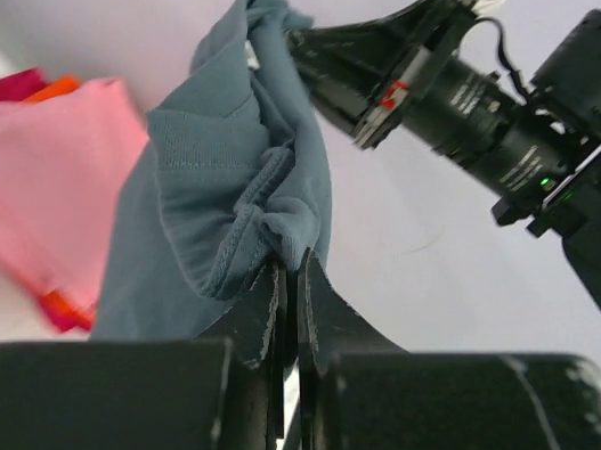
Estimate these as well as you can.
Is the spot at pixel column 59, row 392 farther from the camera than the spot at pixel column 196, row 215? No
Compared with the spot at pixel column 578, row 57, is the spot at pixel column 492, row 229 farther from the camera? Yes
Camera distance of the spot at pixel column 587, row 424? Approximately 30mm
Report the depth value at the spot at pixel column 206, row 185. Approximately 157mm
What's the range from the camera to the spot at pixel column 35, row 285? Approximately 380mm
